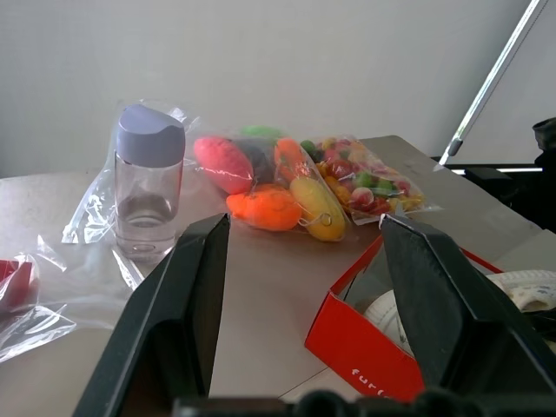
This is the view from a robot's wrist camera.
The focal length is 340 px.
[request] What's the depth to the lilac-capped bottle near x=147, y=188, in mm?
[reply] Approximately 323 millimeters
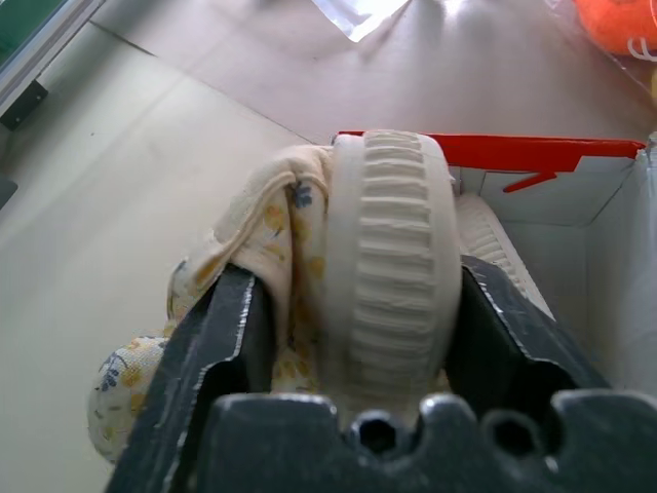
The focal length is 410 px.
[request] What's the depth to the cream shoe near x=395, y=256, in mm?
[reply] Approximately 72 millimeters
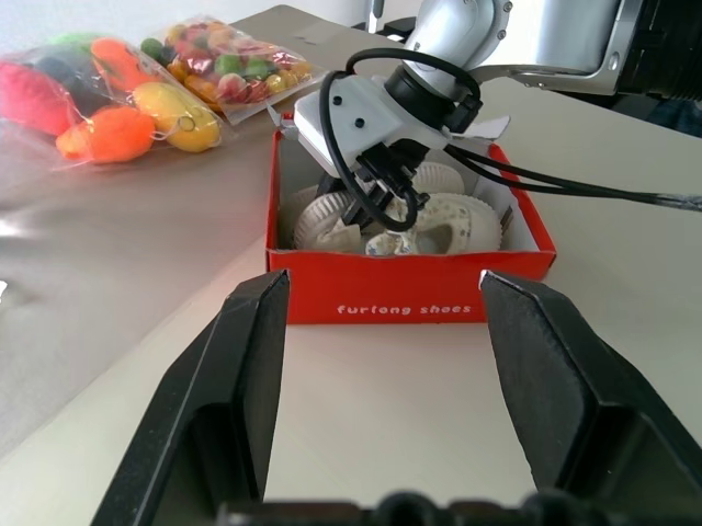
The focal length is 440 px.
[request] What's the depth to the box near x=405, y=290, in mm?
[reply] Approximately 291 millimeters
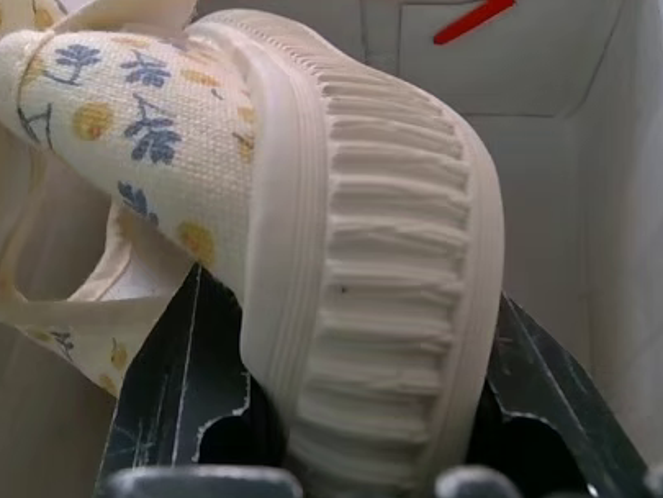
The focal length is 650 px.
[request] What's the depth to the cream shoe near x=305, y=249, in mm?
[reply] Approximately 59 millimeters
